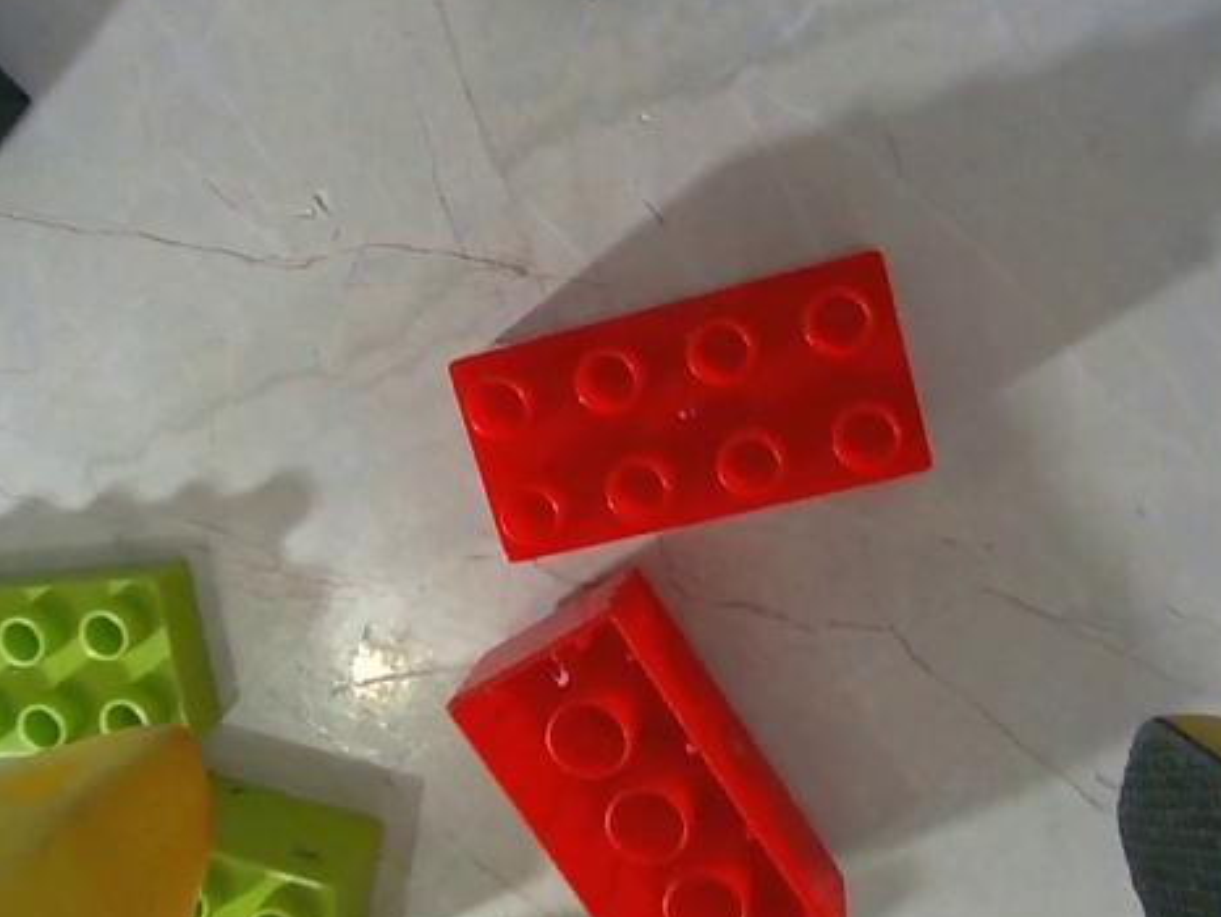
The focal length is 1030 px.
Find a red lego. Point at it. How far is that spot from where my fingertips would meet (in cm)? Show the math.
Where the fingertips would meet: at (667, 779), depth ~ 9.3 cm
Red lego: at (596, 716), depth ~ 15.4 cm
Ahead = object depth - fingertip depth = 15.4 - 9.3 = 6.1 cm
Right of the fingertips ~ -1.0 cm
Down from the fingertips ~ 1.4 cm
Straight-line distance = sqrt(ahead**2 + right**2 + down**2) = sqrt(6.1**2 + (-1.0)**2 + 1.4**2) = 6.3 cm
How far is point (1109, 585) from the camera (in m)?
0.160
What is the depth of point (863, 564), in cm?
16.5
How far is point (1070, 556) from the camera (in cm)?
16.0
